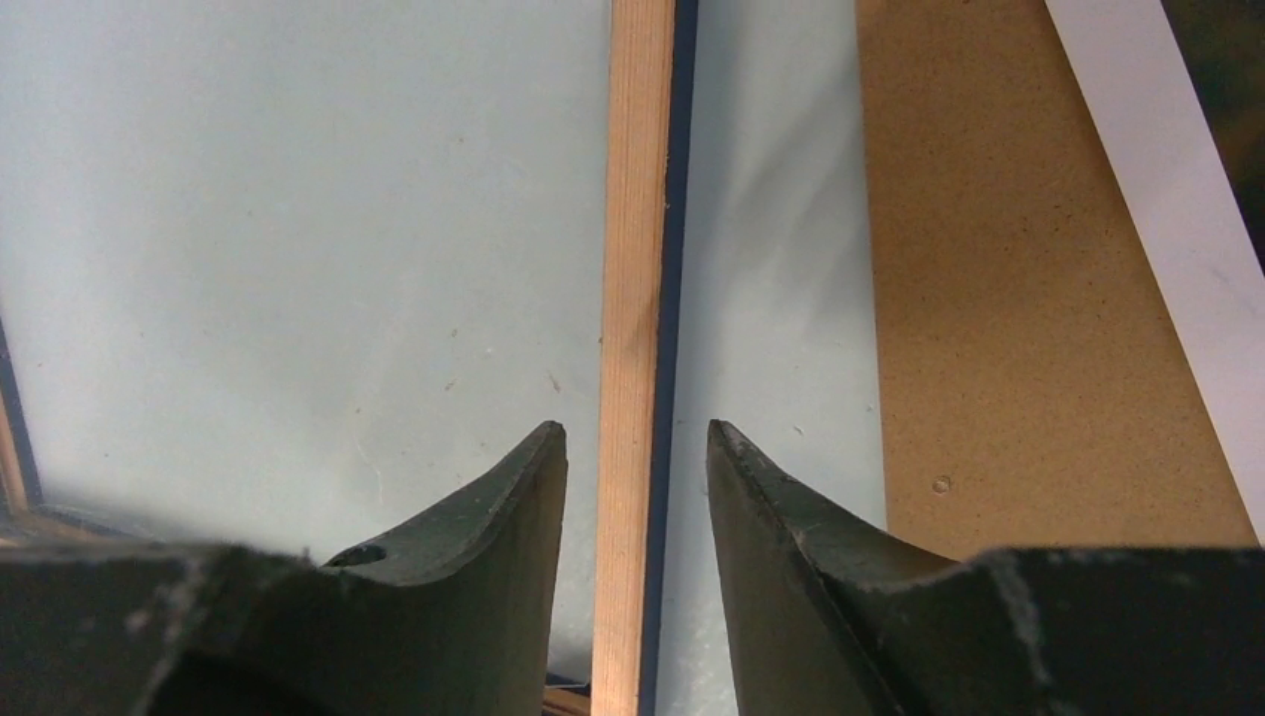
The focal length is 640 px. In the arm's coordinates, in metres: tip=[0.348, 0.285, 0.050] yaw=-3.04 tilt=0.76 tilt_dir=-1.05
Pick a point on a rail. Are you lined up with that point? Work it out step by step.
Rail: at (633, 224)
Where the gripper would land if it went straight down: (666, 409)
Offset right in the image ≈ -0.008 m
Offset up in the image ≈ 0.048 m
Image right, in the arm's axes = (cos(yaw), sin(yaw)) = (cos(-3.04), sin(-3.04)) = (-0.995, -0.101)
Image up, in the arm's axes = (-sin(yaw), cos(yaw)) = (0.101, -0.995)
Move = offset right · image right + offset up · image up = -0.008 · (-0.995, -0.101) + 0.048 · (0.101, -0.995) = (0.013, -0.047) m
New position = tip + move = (0.348, 0.285) + (0.013, -0.047) = (0.361, 0.238) m
Length of the move = √(0.013² + (-0.047)²) = 0.049 m
Lined up (within 0.02 m)? 0.049 ≥ 0.02, so no
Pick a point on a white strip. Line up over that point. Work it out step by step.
White strip: at (1170, 209)
Where the gripper would land if it went straight down: (666, 409)
Offset right in the image ≈ 0.105 m
Offset up in the image ≈ 0.052 m
Image right, in the arm's axes = (cos(yaw), sin(yaw)) = (cos(-3.04), sin(-3.04)) = (-0.995, -0.101)
Image up, in the arm's axes = (-sin(yaw), cos(yaw)) = (0.101, -0.995)
Move = offset right · image right + offset up · image up = 0.105 · (-0.995, -0.101) + 0.052 · (0.101, -0.995) = (-0.099, -0.062) m
New position = tip + move = (0.348, 0.285) + (-0.099, -0.062) = (0.249, 0.223) m
Length of the move = √((-0.099)² + (-0.062)²) = 0.117 m
Lined up to begin with (within 0.02 m)? 0.117 ≥ 0.02, so no
